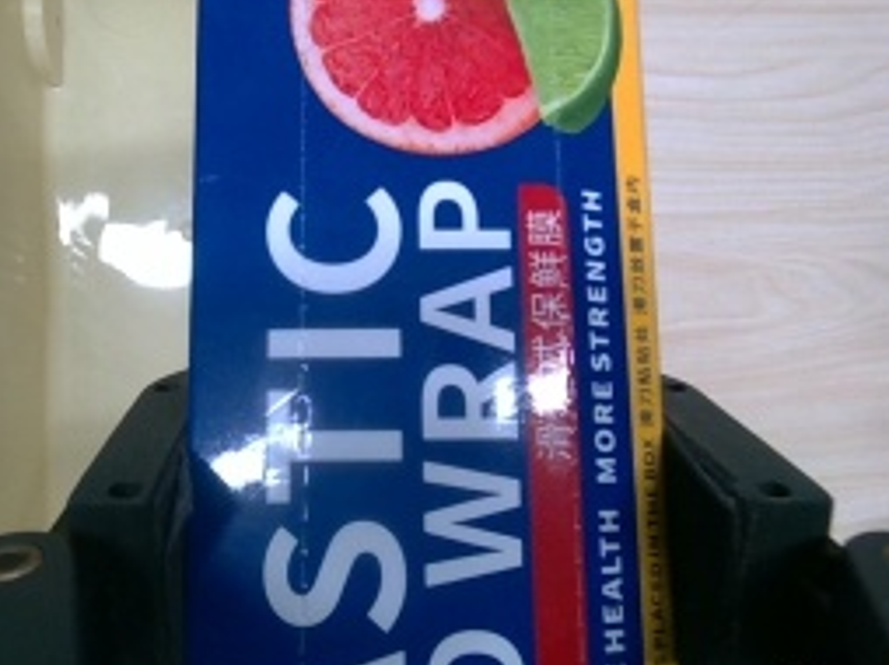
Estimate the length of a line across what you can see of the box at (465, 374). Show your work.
Real size: about 5.3 cm
Endpoints: (190, 374), (659, 374)
Size in pixels = 659 - 190 = 469 px
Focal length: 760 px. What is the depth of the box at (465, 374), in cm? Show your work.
Depth = focal length * real size / size in pixels = 760 * 5.3 / 469 = 8.6 cm
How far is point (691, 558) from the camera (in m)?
0.08
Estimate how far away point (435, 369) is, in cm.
8.5
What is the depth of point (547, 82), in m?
0.09
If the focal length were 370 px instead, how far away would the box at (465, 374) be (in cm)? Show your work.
Depth = focal length * real size / size in pixels = 370 * 5.3 / 469 = 4.2 cm
